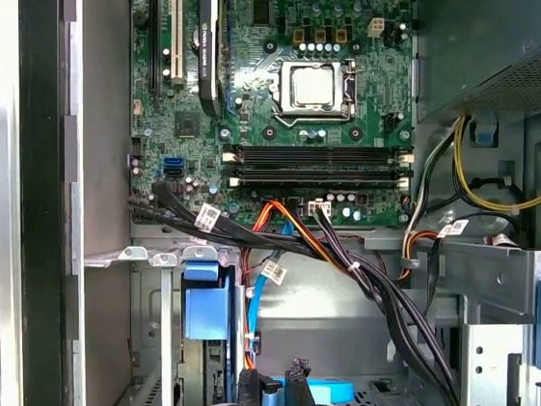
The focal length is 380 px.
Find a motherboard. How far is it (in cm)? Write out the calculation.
Pixel: (265, 100)
Edges: (132, 110), (411, 113)
Size in pixels = √((411 - 132)² + (113 - 110)²) = 279 px
True size ≈ 24.4 cm
Depth = focal length · true size / size in pixels = 380 · 24.4 / 279 = 33.2 cm
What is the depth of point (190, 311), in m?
0.195
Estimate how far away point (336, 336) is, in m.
0.357
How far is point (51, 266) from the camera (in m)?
0.176
